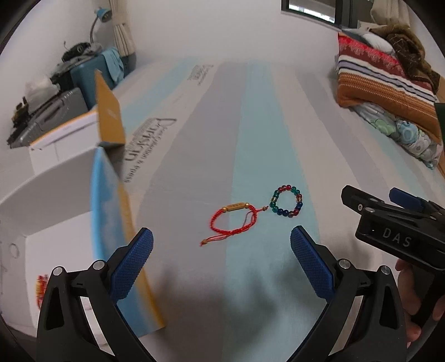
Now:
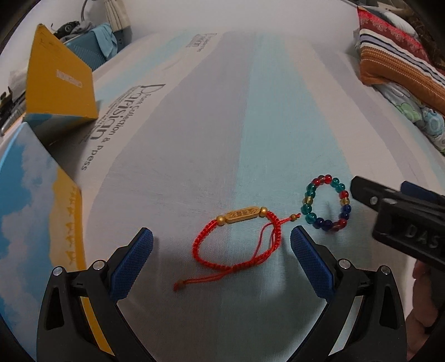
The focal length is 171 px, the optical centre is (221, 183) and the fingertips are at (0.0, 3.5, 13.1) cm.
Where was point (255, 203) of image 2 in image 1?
[242, 201]
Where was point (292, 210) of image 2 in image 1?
[263, 205]
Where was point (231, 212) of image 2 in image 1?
[230, 205]
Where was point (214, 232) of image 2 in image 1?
[220, 216]
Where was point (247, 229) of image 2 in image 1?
[238, 214]
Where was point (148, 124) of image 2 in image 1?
[171, 152]
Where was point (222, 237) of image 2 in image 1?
[225, 218]
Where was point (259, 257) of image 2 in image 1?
[245, 227]
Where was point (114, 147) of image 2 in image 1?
[149, 167]
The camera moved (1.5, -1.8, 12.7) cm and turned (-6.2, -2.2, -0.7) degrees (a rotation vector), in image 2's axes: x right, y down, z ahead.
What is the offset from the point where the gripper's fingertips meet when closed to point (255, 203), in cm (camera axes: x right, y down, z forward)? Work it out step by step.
In image 1: (242, 201)
Lens distortion: small
Corrected for the turn = (242, 201) rotated by (6.2, 2.2, 0.7) degrees = (248, 183)
Disparity in y = 183 - 203 = -20 px
Pixels from centre = 183 - 183 = 0 px
Depth = (focal length * move down - pixels from centre * move ahead) / disparity = (171 * (-1.8) - 0 * 12.7) / (-20) = (-307.8 - 0) / (-20) = -307.8 / (-20) = 15.4 cm
Right of the camera = (x - centre x) * depth / focal length = (255 - 221) * 15.4 / 171 = 3.1 cm
Down from the camera = (y - centre y) * depth / focal length = (203 - 183) * 15.4 / 171 = 1.8 cm
Offset = (right, down, depth) - fingertips = (3.1, 1.8, 15.4) - (0.0, 3.5, 13.1) = (3.1, -1.7, 2.3) cm
Between the fingers? no
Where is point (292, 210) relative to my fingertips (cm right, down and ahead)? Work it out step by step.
In image 1: (263, 205)
Lens distortion: small
Corrected for the turn = (263, 205) rotated by (6.2, 2.2, 0.7) degrees = (270, 187)
Disparity in y = 187 - 210 = -23 px
Pixels from centre = 187 - 183 = 4 px
Depth = (focal length * move down - pixels from centre * move ahead) / disparity = (171 * (-1.8) - 4 * 12.7) / (-23) = (-307.8 - 50.8) / (-23) = -358.6 / (-23) = 15.6 cm
Right of the camera ~ 7.0 cm
Down from the camera ~ 2.7 cm
Offset = (right, down, depth) - fingertips = (7.0, 2.7, 15.6) - (0.0, 3.5, 13.1) = (7.0, -0.8, 2.5) cm
Between the fingers? no
